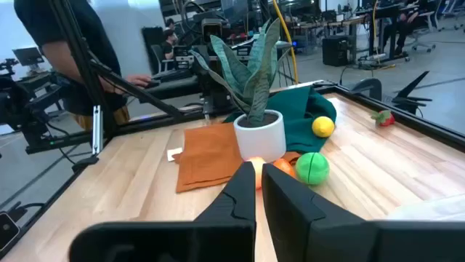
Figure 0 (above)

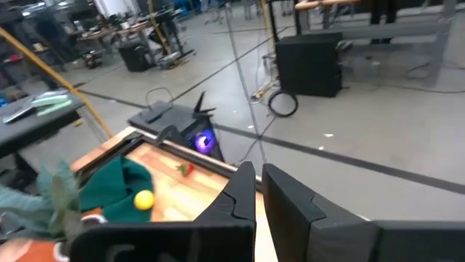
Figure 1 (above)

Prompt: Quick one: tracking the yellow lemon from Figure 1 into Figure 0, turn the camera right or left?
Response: right

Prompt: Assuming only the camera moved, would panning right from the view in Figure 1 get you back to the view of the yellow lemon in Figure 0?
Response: no

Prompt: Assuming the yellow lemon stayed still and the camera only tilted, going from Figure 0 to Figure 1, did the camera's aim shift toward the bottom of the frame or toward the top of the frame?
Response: toward the top of the frame

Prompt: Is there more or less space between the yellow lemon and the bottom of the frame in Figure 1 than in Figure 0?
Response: less

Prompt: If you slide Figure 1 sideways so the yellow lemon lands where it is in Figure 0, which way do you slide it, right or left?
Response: right

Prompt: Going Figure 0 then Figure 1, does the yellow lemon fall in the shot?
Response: yes

